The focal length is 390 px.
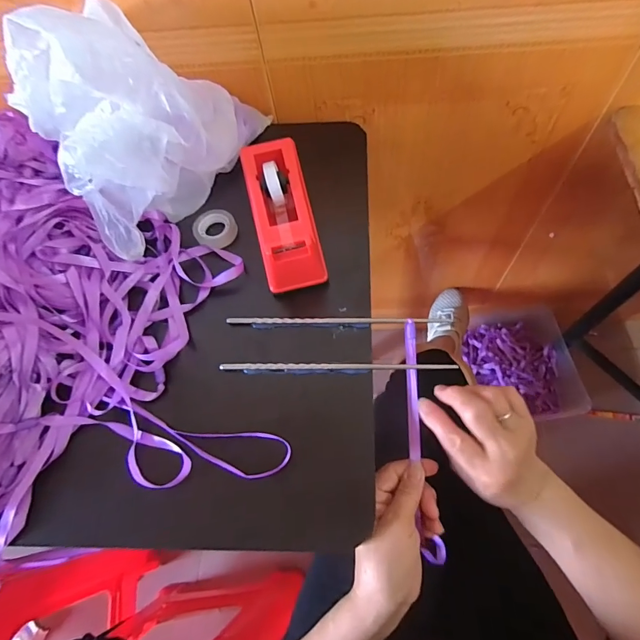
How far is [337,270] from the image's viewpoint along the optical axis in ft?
2.269

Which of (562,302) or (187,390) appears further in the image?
(562,302)

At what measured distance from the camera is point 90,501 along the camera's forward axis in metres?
0.353

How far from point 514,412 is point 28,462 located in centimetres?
43.2

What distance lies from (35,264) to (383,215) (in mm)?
518

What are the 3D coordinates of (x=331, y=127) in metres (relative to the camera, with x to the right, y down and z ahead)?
(0.020, -0.295, 0.600)

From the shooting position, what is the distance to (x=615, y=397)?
1.108 metres

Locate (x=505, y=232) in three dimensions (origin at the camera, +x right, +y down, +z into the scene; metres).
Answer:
(0.372, -0.174, 0.760)

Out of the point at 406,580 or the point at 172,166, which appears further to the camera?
the point at 172,166

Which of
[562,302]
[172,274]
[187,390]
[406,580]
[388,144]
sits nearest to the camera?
[406,580]

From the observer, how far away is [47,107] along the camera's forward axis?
34.8 centimetres

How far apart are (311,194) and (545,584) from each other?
629 mm

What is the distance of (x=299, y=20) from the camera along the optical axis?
0.448 metres

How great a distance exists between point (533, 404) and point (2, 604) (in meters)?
1.114

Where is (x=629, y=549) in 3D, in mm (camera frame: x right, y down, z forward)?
(270, 200, 325)

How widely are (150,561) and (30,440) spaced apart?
88.6 cm

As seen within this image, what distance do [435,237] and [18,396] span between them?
2.435 ft

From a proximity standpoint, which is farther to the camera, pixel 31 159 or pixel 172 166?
pixel 31 159

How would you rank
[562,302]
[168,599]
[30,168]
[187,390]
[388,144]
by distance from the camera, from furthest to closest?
[562,302], [168,599], [388,144], [30,168], [187,390]

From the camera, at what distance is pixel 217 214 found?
18.25 inches

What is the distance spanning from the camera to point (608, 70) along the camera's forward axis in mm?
476

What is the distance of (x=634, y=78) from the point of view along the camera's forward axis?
0.491m

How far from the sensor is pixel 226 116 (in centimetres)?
44.7
